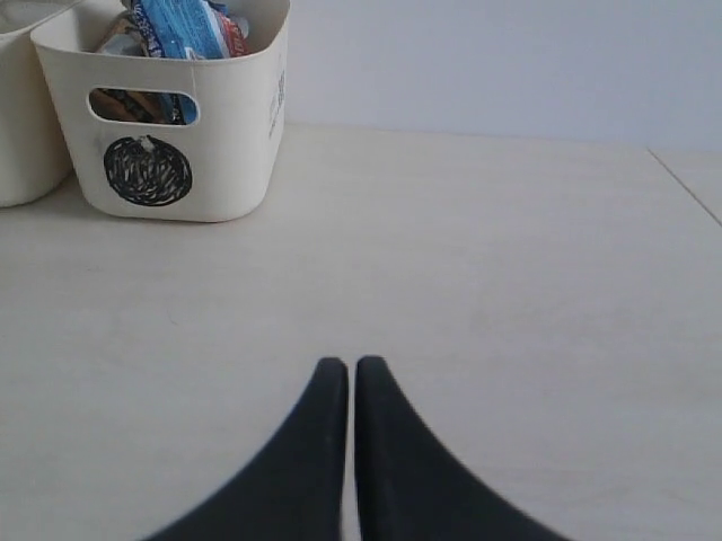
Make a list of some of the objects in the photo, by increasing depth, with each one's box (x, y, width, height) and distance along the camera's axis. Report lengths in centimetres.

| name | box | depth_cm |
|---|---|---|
| white plastic basket | [32, 0, 258, 222] | 44.0 |
| blue snack bag | [129, 0, 119, 124] | 49.1 |
| brown snack bag | [90, 12, 76, 112] | 49.6 |

